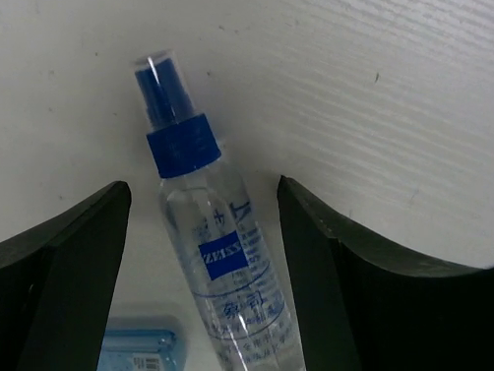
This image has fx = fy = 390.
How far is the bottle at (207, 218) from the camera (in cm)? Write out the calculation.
Real size: about 3.2 cm
Edge pixels: (169, 233), (250, 203)
Size in the image = sqrt((250 - 169)^2 + (233 - 203)^2) = 86 px
Depth = focal length * real size / size in the image = 390 * 3.2 / 86 = 14.5 cm
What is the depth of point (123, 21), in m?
0.146
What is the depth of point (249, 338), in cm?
14.0
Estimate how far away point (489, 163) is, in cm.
13.6
